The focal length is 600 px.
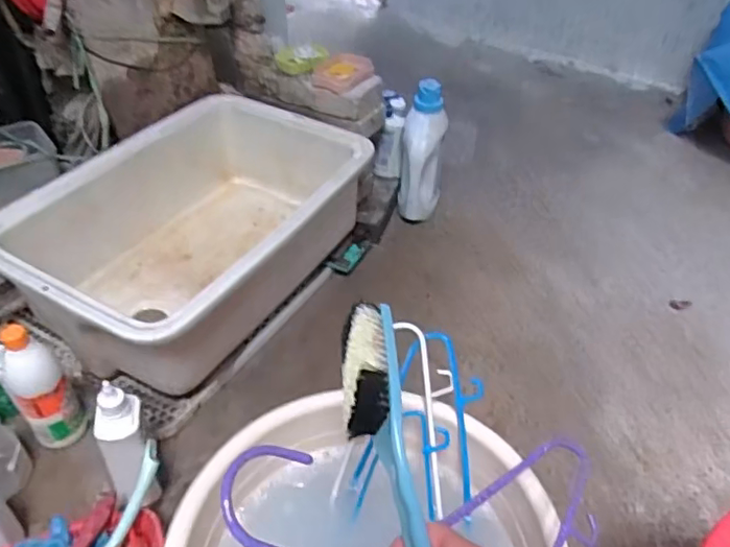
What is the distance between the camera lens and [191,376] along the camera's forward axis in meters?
0.892

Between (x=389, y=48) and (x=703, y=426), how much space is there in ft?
5.253

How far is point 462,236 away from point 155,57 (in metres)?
0.713

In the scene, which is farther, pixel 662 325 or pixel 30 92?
pixel 30 92

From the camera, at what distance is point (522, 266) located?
4.034 feet

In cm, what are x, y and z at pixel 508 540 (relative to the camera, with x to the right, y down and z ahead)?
(13.9, 25.9, 57.4)

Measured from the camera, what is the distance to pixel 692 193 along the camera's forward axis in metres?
1.441

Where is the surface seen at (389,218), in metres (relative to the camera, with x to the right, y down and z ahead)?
(0.053, -0.120, 1.304)

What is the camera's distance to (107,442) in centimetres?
73.0

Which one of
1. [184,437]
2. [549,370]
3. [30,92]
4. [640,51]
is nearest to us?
[184,437]

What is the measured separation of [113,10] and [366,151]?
0.506 meters

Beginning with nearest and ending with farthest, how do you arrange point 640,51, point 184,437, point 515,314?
point 184,437
point 515,314
point 640,51

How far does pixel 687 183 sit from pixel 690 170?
0.220 ft

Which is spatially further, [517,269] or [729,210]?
[729,210]

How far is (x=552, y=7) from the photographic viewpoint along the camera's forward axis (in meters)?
1.946

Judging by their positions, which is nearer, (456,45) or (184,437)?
(184,437)

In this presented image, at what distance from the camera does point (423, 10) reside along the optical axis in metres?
2.154

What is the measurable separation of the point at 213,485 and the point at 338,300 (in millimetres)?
596

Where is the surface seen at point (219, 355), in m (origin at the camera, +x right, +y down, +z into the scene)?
(-0.227, 0.129, 0.947)

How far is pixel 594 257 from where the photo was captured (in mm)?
1261

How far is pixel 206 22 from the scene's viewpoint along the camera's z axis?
1159mm

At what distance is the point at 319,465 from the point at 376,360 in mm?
303

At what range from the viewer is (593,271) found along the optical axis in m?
1.226
